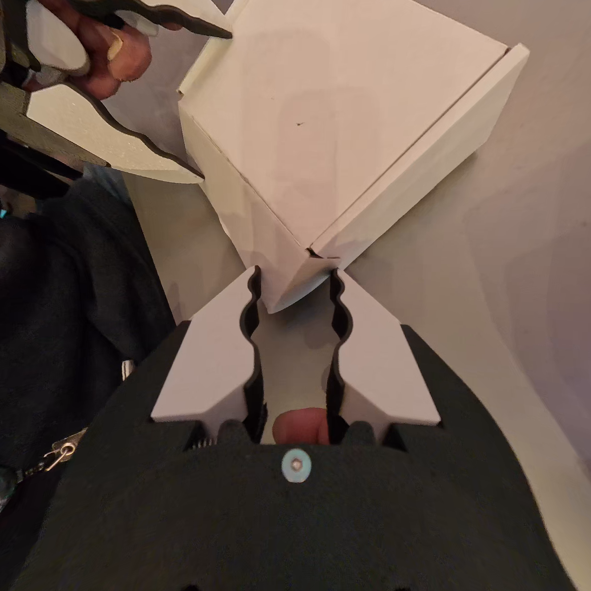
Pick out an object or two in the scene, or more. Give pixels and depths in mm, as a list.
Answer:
- box (335, 112): 117 mm

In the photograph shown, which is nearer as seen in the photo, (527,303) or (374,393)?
(374,393)

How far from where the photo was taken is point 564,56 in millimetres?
129

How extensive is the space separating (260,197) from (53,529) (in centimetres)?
13.1

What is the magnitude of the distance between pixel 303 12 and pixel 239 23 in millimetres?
45

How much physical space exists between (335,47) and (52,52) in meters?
0.164

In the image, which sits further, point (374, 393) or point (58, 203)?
point (58, 203)

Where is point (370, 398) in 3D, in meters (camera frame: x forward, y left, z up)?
(0.067, -0.020, -0.028)

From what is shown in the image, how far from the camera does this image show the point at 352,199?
0.365 feet

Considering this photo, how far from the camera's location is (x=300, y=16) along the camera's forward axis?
13.0 cm

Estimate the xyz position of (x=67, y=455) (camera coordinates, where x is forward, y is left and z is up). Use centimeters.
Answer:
(13.4, 12.3, -8.7)

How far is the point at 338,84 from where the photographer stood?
118mm

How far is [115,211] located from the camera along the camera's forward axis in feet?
0.853

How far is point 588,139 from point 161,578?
0.221 metres

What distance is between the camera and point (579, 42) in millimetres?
127

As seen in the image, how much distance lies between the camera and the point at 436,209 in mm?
147

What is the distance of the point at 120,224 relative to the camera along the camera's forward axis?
254 millimetres

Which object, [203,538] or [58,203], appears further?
[58,203]
